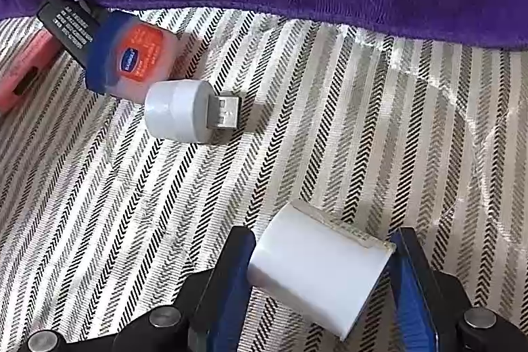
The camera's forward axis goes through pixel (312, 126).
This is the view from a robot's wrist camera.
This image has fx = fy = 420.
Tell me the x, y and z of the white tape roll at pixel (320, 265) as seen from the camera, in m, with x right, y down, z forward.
(-0.001, 0.033, 0.099)

